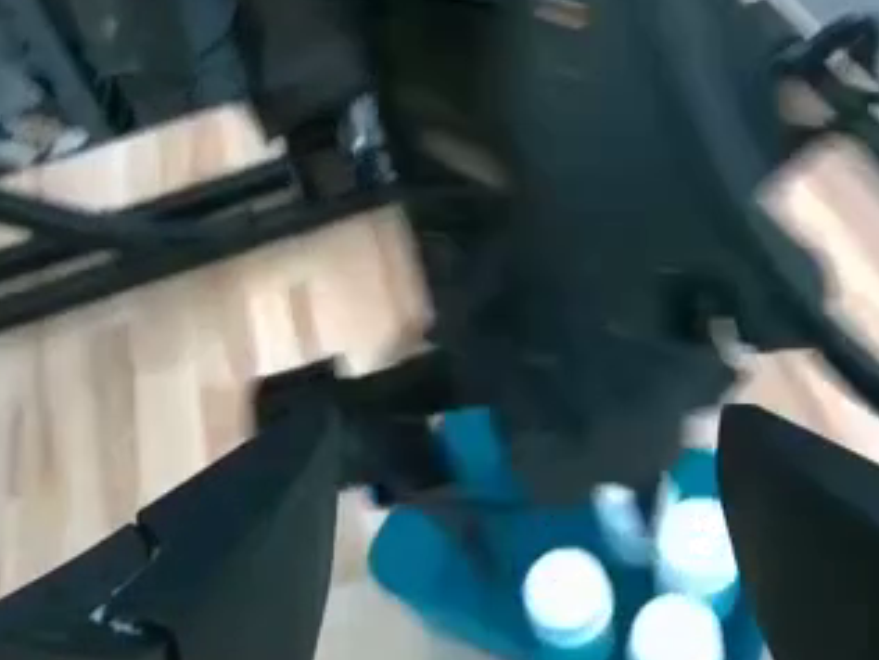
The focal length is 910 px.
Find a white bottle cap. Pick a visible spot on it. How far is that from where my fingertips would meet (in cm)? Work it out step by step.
Where the fingertips would meet: pixel (550, 453), depth ≈ 10.9 cm
White bottle cap: pixel (568, 597), depth ≈ 40.8 cm
Ahead = object depth − fingertip depth = 40.8 − 10.9 = 29.9 cm
Right of the fingertips ≈ 3.7 cm
Down from the fingertips ≈ 11.6 cm
Total distance = √(ahead² + right² + down²) = √(29.9² + 3.7² + 11.6²) = 32.3 cm
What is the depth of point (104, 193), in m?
0.756
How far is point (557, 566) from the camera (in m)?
0.417
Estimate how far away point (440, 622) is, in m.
0.439
